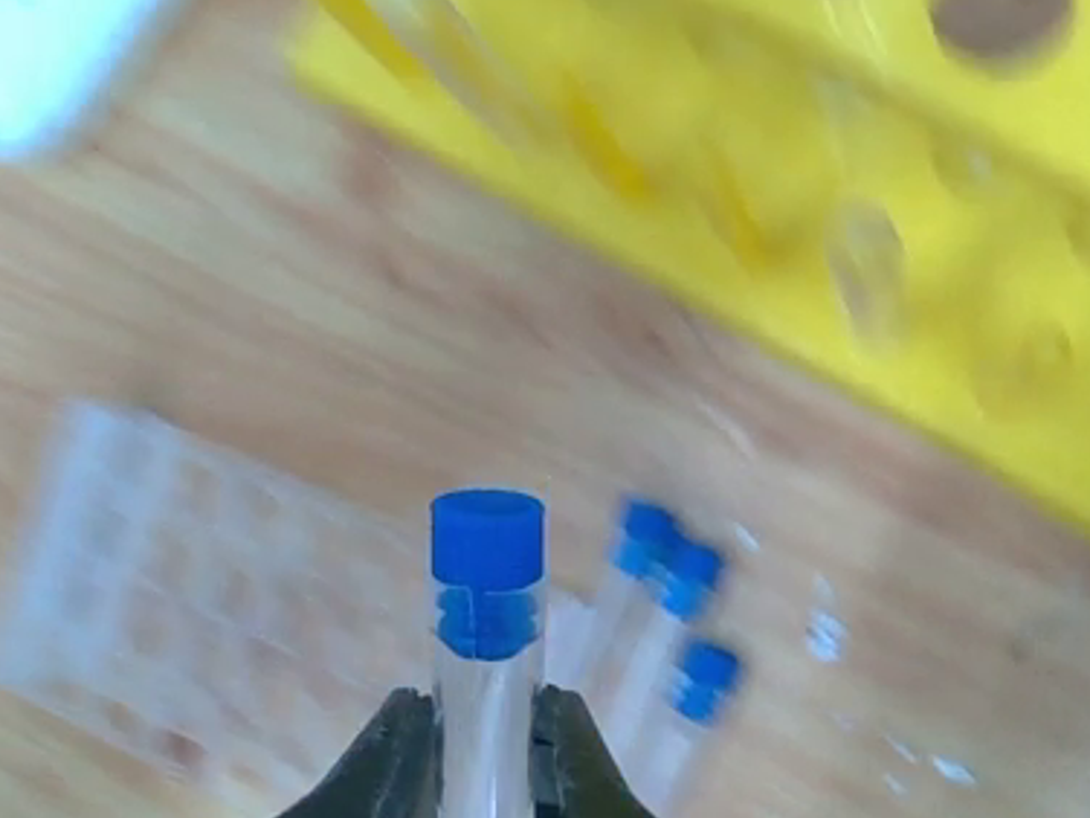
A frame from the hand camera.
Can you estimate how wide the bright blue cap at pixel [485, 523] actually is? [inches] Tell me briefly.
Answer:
Maybe 0.5 inches.
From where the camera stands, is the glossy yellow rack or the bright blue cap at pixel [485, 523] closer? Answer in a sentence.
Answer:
I'd say the bright blue cap.
